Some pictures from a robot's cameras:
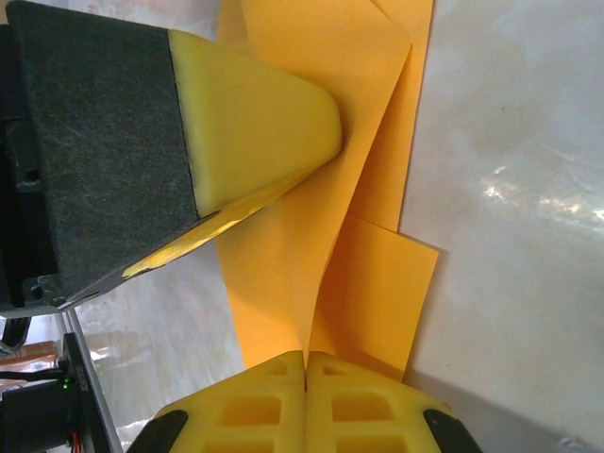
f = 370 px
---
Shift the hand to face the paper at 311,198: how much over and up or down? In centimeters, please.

0.2 cm right; 3.6 cm up

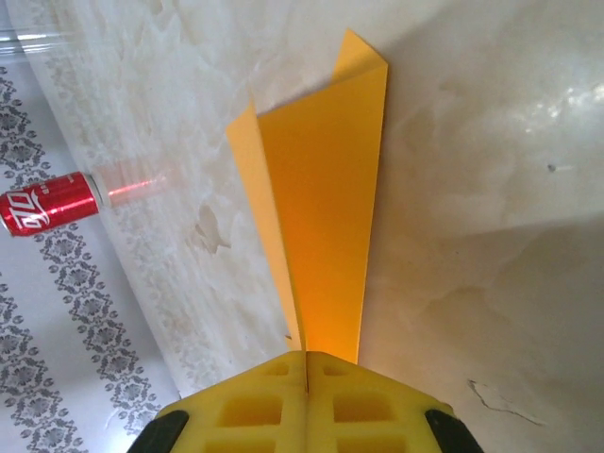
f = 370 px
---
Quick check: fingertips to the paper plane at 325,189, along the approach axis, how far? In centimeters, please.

3.0 cm

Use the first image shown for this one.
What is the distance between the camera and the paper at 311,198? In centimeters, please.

10.1 cm

